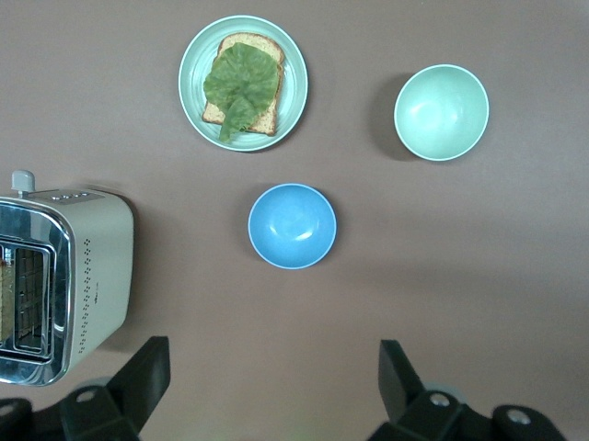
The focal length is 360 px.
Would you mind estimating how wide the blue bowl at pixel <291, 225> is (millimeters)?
Probably around 138 millimeters.

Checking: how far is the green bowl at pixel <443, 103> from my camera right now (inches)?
About 21.7 inches.

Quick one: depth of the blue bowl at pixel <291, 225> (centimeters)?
Roughly 59.8 centimeters.

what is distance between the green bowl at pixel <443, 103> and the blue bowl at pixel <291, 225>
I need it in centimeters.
Just about 30.7 centimeters.

